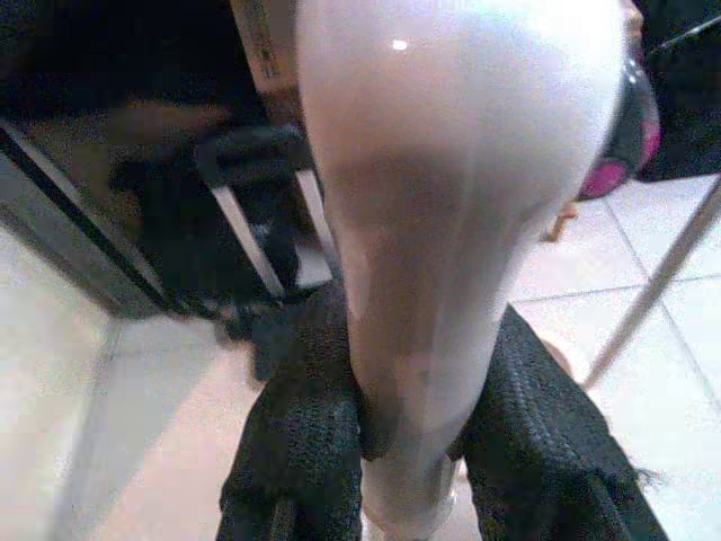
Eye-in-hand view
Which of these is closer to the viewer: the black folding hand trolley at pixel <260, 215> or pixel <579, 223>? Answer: black folding hand trolley at pixel <260, 215>
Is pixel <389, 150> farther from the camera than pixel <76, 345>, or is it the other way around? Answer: pixel <76, 345>
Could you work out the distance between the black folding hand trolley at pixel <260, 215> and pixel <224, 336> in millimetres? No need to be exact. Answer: 286
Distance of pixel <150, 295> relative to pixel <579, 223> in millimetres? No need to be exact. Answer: 949
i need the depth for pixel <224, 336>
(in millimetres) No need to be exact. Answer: 977
